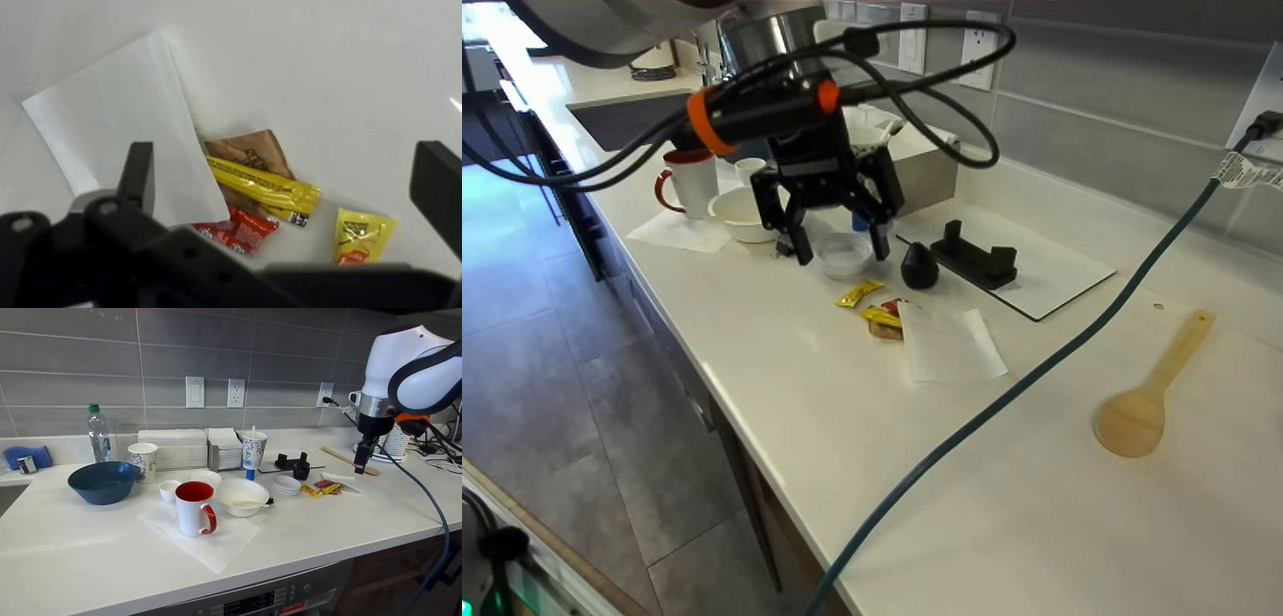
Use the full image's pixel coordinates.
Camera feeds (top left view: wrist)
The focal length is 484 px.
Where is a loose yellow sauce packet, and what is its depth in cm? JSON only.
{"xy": [361, 236], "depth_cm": 29.4}
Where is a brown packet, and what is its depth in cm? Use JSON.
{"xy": [254, 149], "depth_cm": 29.6}
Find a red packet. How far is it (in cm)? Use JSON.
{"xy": [244, 228], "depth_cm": 30.9}
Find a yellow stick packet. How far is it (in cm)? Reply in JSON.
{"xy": [266, 184], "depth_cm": 29.4}
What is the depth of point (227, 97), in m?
0.306
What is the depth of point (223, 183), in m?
0.301
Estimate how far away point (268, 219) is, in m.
0.309
